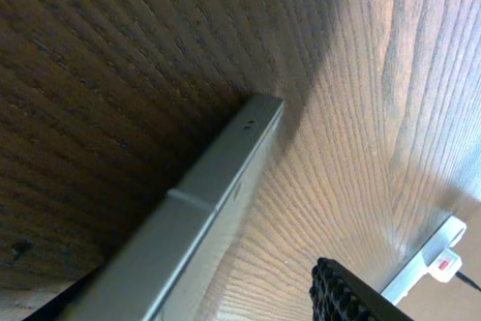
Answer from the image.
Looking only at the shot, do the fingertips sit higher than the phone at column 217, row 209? Nope
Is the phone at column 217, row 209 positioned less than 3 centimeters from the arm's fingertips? Nope
